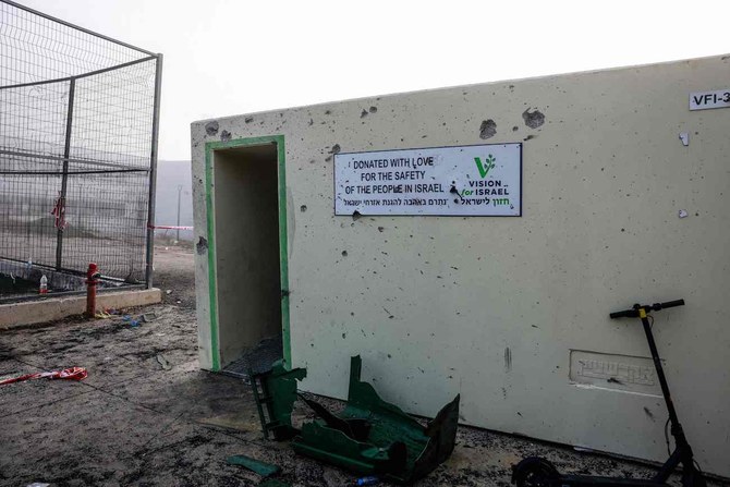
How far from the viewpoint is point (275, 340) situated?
539 cm

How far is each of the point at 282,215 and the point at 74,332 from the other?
3.88m

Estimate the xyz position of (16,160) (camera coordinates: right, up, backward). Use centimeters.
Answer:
(-484, 115, -639)

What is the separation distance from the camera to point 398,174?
11.9 ft

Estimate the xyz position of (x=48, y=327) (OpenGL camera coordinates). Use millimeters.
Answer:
(-4306, -1141, -6258)

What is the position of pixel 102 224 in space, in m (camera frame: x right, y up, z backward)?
(-4.23, 0.30, -7.43)

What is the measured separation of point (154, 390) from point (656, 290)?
4122mm

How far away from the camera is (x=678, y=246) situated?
2830 mm

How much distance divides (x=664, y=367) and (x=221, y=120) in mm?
4109

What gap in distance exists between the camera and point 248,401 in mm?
4008

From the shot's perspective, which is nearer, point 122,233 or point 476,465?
point 476,465

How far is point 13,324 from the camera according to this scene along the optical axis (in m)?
6.11

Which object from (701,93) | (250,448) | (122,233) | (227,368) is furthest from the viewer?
(122,233)

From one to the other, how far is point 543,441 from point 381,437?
1131 millimetres

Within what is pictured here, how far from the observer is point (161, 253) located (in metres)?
14.4

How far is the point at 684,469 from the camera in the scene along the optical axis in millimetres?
2551

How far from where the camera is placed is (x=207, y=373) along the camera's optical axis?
4.72 m

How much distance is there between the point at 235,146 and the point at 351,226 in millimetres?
1464

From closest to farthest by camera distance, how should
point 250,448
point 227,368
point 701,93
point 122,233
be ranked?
point 701,93 < point 250,448 < point 227,368 < point 122,233

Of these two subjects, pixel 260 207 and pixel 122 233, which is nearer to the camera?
pixel 260 207

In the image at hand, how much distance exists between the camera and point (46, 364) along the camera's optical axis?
4.83 m

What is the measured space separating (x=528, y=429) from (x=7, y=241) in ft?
31.2

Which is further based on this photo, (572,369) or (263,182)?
(263,182)
